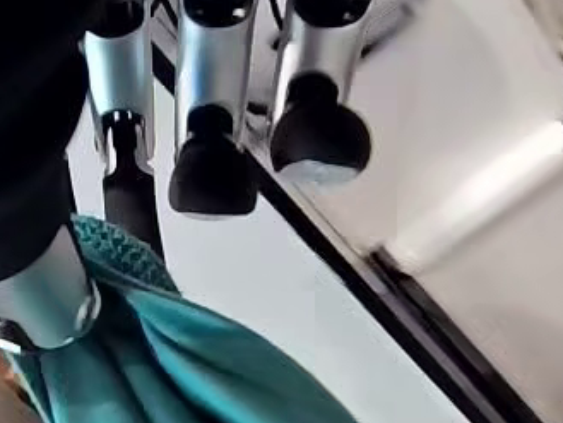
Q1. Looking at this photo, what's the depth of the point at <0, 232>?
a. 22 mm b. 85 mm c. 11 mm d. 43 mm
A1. b.

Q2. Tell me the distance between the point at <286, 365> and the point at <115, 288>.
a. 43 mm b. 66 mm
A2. a.

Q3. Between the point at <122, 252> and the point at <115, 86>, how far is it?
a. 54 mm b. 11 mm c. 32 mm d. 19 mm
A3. a.

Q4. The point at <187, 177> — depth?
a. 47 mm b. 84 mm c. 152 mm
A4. c.

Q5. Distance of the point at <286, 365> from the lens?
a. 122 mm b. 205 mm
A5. a.

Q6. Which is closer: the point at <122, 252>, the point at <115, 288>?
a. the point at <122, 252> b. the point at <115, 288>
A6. b.

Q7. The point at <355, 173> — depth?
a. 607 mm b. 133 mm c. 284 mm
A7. b.

